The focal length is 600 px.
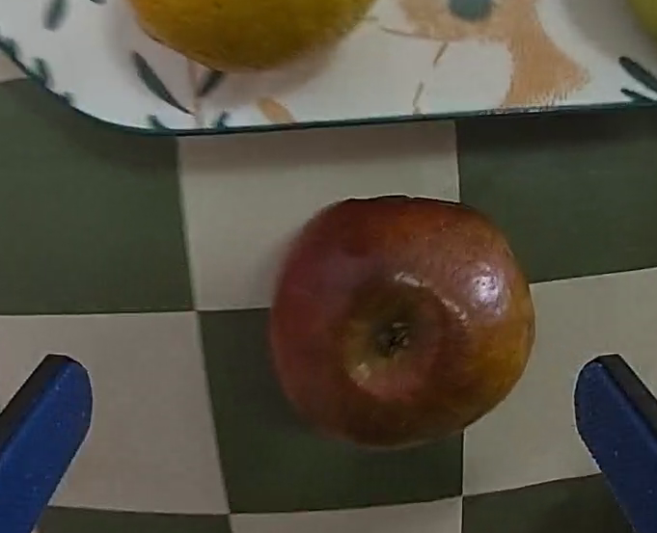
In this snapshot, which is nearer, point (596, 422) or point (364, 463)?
point (596, 422)

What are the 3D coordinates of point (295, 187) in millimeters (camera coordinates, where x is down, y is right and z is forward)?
(-22, -9, 164)

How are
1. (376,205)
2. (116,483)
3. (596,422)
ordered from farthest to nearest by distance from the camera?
1. (116,483)
2. (376,205)
3. (596,422)

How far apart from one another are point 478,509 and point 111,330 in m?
0.14

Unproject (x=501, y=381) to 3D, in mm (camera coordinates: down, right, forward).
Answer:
(25, 36, 121)

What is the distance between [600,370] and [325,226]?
2.59 inches

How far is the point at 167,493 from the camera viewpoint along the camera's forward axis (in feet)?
0.61

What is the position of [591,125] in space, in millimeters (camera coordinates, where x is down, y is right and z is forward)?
(-40, 79, 161)

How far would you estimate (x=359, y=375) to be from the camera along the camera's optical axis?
11.9 centimetres

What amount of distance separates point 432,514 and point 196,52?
0.534 ft

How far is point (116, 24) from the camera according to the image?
0.14 m

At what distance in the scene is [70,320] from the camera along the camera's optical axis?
17.2cm

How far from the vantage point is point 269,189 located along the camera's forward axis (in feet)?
0.54

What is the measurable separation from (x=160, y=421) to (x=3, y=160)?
95 millimetres

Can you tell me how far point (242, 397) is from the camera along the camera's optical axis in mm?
178

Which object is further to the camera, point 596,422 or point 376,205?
point 376,205

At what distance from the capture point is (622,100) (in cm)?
13.2

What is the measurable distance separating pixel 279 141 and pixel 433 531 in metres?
0.14

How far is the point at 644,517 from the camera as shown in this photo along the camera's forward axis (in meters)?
0.08

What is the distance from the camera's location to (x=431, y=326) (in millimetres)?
117

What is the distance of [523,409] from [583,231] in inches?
2.35

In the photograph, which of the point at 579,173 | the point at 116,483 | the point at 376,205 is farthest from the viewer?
the point at 116,483

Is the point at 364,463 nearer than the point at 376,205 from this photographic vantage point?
No
